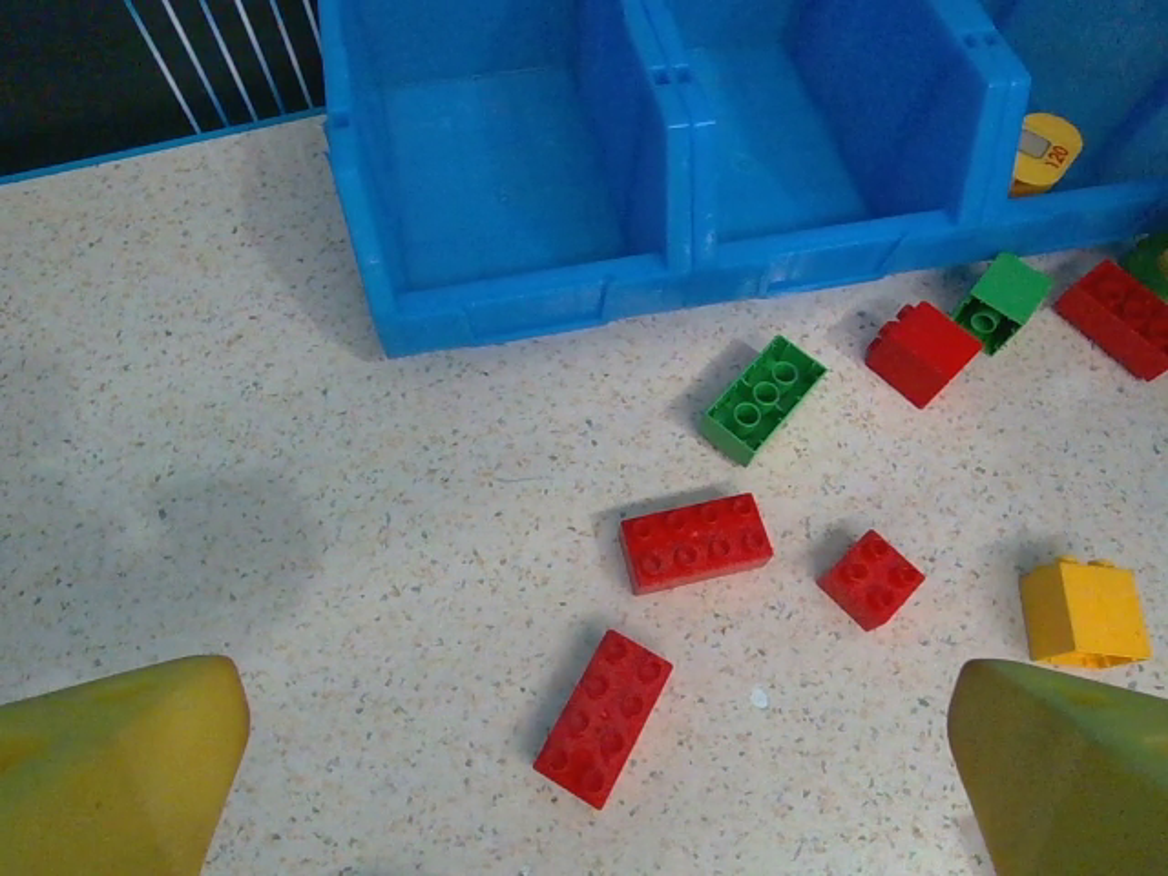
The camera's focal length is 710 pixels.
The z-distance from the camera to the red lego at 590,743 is 28 cm.
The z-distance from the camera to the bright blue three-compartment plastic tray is 44 cm.
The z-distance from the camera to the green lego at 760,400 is 36 cm.
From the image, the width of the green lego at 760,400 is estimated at 3 cm.
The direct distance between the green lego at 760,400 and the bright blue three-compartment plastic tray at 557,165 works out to 20 cm.
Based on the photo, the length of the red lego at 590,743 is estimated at 6 cm.
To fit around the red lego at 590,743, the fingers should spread 3 cm.
